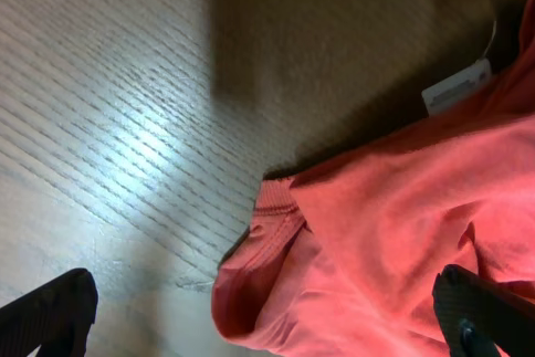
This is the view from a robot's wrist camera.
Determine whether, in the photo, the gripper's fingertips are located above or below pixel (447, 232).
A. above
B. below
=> B
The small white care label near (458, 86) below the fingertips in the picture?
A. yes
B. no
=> B
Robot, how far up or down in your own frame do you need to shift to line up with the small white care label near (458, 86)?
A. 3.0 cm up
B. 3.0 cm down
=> A
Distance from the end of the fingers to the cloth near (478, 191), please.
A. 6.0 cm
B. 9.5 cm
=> B
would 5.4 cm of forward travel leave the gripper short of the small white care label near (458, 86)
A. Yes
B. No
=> A
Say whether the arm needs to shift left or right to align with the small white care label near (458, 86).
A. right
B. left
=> A
